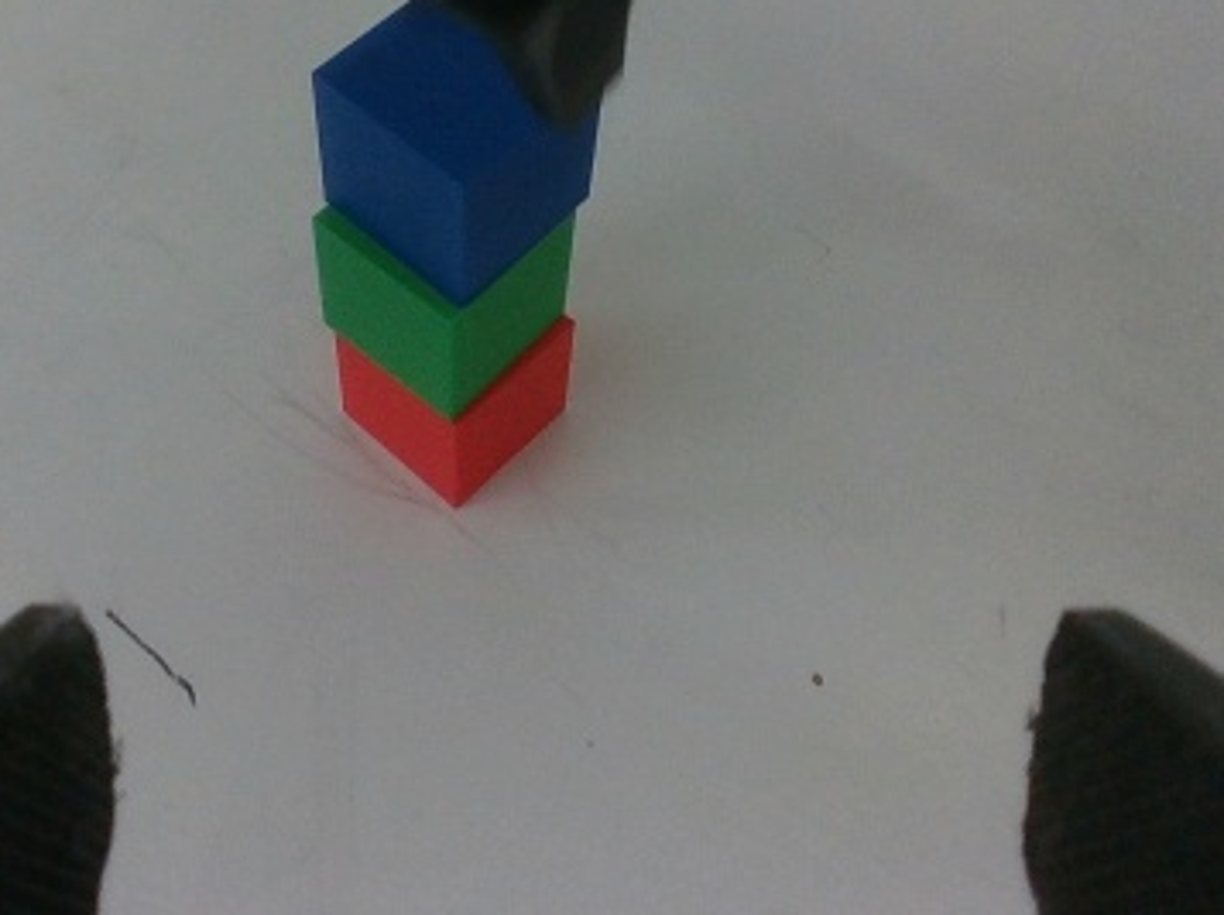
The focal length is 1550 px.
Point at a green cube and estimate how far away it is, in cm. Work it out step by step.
Pixel: (440, 344)
Edges: (324, 311), (557, 318)
Size in pixels = √((557 − 324)² + (318 − 311)²) = 233 px
Physical size ≈ 6.6 cm
Depth = focal length × physical size ÷ size in pixels = 1550 × 6.6 ÷ 233 = 43.9 cm
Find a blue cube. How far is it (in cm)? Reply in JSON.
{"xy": [454, 173], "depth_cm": 35.4}
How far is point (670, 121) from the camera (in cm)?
55.6
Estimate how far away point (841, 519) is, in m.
0.474
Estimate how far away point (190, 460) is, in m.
0.475
